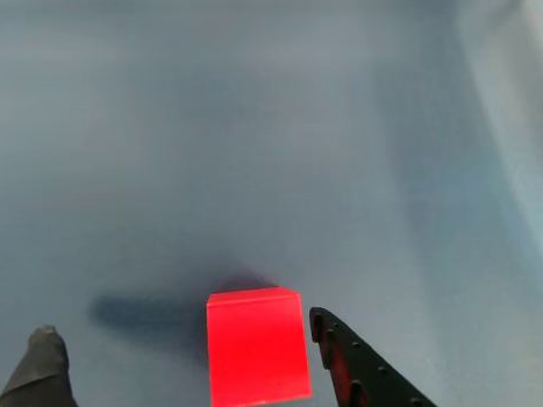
Pixel (406, 185) and the mat @ (243, 98) are 10 cm apart.
From the lens, the mat @ (243, 98) is about 15 cm away.
The distance from the camera to pixel (12, 281) comes out to 11 cm.
Comparing pixel (501, 76) and pixel (111, 72), the more distant object is pixel (501, 76).
Relative to the camera, pixel (124, 165) sits at a depth of 13 cm.
